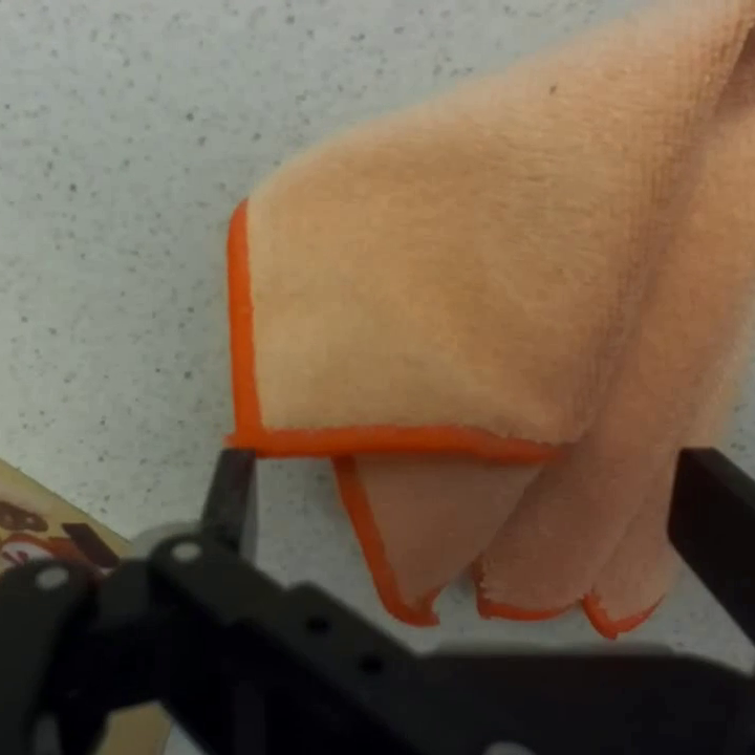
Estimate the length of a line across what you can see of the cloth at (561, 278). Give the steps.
Physical size ≈ 12.5 cm
Edge pixels: (277, 170), (745, 349)
Apparent size = √((745 - 277)² + (349 - 170)²) = 501 px
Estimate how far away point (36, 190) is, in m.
0.211
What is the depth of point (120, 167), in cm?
20.6
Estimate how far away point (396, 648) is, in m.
0.088
